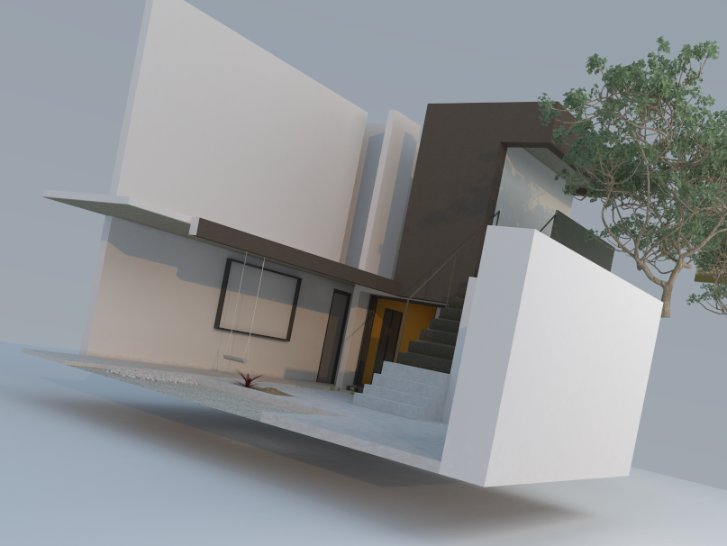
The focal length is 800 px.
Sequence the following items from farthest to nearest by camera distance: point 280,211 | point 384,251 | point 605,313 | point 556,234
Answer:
point 384,251
point 280,211
point 556,234
point 605,313

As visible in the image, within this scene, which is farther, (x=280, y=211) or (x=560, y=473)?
(x=280, y=211)

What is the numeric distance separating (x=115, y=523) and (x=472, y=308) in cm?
358

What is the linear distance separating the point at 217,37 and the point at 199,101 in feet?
3.71

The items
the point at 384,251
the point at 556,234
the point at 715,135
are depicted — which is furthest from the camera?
the point at 384,251

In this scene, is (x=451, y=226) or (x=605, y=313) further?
(x=451, y=226)

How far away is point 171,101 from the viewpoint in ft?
43.6

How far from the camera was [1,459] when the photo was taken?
290 inches

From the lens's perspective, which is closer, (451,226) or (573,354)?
(573,354)

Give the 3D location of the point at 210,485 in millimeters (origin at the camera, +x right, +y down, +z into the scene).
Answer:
(-1548, 2134, 7917)

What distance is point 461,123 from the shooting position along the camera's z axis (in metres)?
15.3

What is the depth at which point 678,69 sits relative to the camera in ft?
34.7

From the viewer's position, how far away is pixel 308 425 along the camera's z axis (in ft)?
27.1

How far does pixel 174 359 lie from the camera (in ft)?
45.2

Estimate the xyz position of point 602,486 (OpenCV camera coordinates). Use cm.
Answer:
(425, 378, 1367)

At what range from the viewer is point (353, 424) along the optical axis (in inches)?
357

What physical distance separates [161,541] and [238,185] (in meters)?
9.57

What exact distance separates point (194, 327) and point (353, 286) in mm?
4411

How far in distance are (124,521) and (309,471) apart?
3912 mm

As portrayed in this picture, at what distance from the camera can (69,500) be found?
20.9 ft

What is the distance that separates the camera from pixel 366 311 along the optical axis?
653 inches

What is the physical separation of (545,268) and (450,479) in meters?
4.89

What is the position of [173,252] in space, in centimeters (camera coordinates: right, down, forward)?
(-317, -32, 1356)
